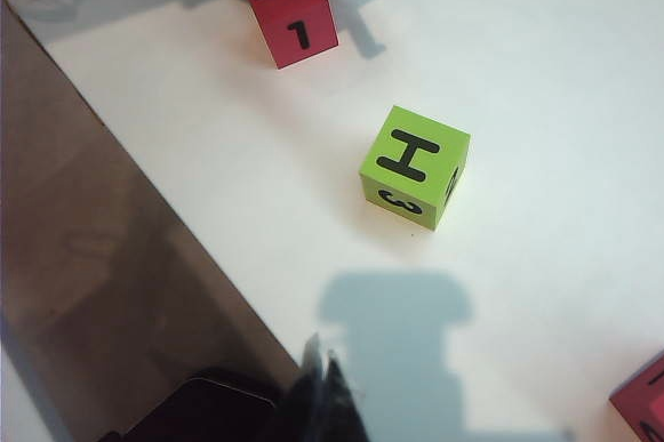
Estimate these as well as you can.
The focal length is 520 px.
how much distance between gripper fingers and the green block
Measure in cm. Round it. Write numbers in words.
twenty-one centimetres
